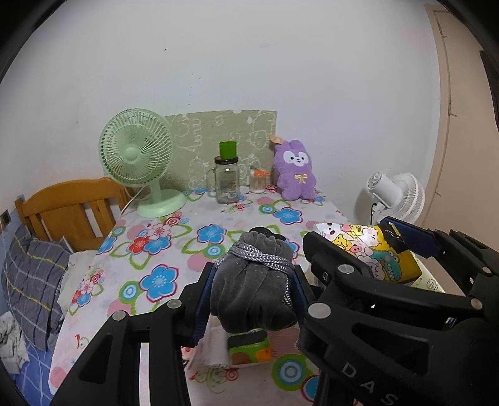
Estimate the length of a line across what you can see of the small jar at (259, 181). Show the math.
Physical size ≈ 8.8 cm
Endpoints: (259, 193), (260, 168)
Size in pixels = √((260 - 259)² + (193 - 168)²) = 25 px
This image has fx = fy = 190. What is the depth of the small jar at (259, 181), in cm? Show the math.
Distance = focal length · physical size / size in pixels = 190 · 8.8 / 25 = 66.9 cm
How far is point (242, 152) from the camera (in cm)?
65.9
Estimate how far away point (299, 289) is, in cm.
8.4
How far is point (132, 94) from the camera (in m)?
0.465
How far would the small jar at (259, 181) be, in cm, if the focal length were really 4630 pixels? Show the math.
Distance = focal length · physical size / size in pixels = 4630 · 8.8 / 25 = 1629.8 cm
